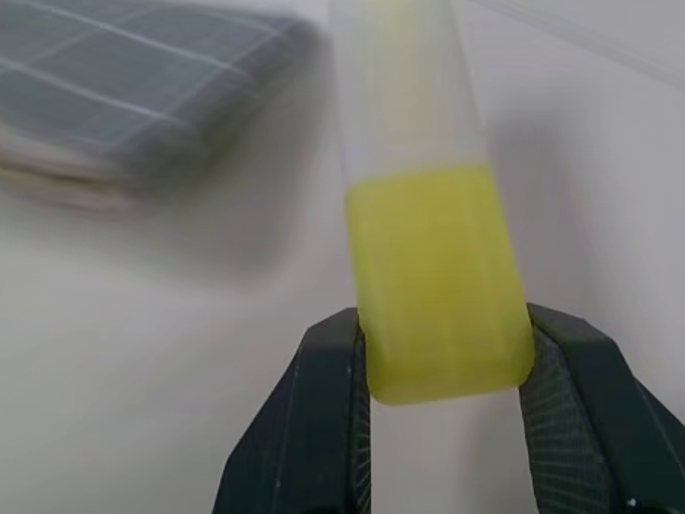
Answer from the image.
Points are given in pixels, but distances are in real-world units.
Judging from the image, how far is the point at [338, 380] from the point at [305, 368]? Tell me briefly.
Somewhere around 5 millimetres.
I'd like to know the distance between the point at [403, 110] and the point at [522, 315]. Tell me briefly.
43 millimetres or so.
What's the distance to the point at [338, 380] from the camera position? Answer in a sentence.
It's about 70 millimetres away.
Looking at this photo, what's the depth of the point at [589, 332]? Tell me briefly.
About 76 millimetres from the camera.
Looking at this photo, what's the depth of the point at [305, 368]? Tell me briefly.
Looks like 73 millimetres.
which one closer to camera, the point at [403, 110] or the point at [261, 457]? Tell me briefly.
the point at [261, 457]
